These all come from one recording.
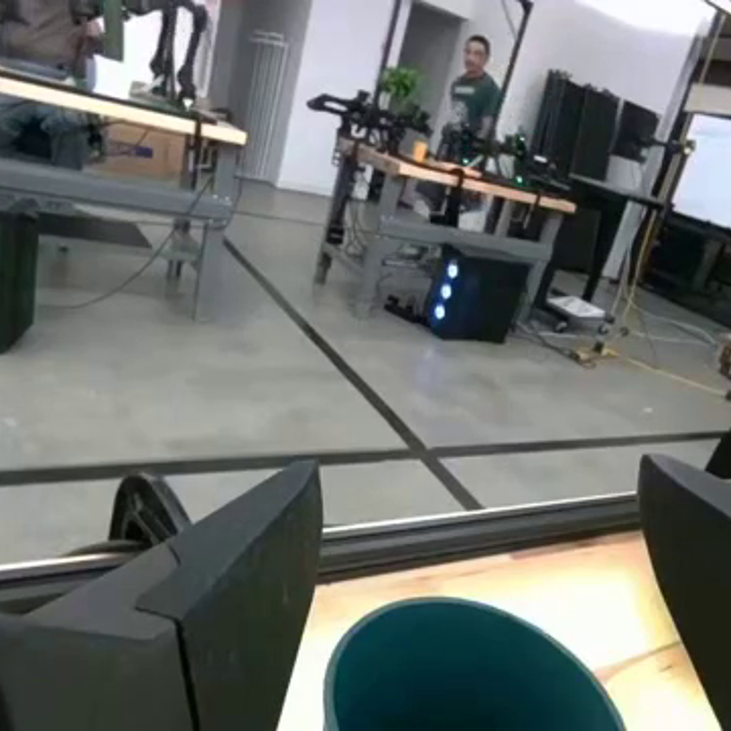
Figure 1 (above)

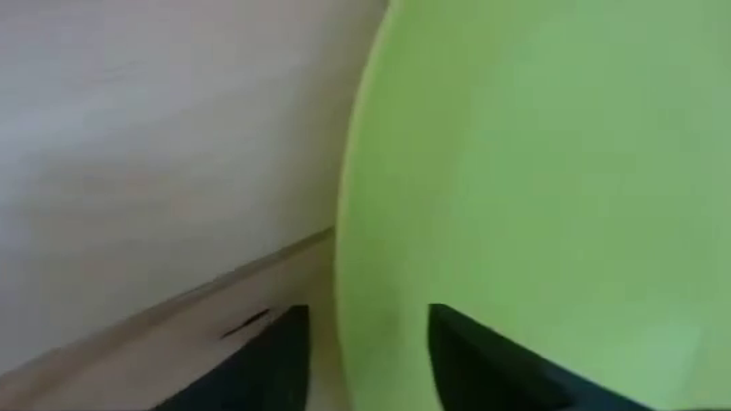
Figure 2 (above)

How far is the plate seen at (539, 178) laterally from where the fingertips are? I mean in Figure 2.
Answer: right by 52 mm
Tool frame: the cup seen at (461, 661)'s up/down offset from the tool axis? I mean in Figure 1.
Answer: down by 95 mm
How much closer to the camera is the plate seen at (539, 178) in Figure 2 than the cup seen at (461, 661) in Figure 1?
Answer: 71 mm
